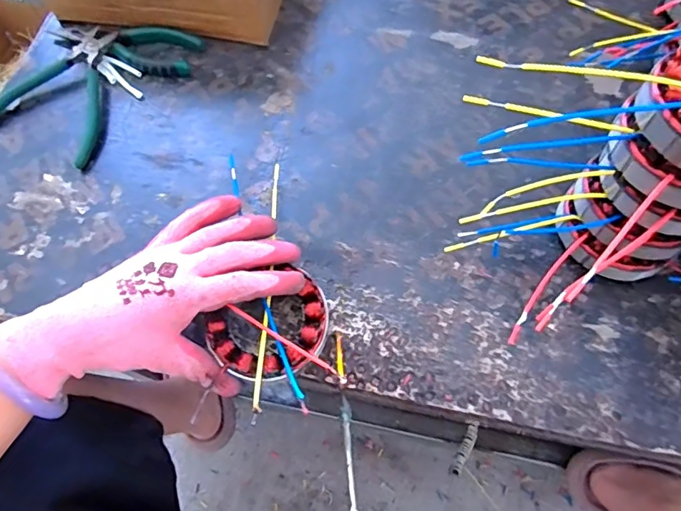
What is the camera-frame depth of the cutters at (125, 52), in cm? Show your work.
Edge pixels: (56, 42), (205, 48)
True size across the line of sight ≈ 14.9 cm
Size in the image = √((205 − 56)² + (48 − 42)²) = 149 px
Focal length ≈ 490 px
Distance = focal length × true size ÷ size in the image = 490 × 14.9 ÷ 149 = 49.0 cm
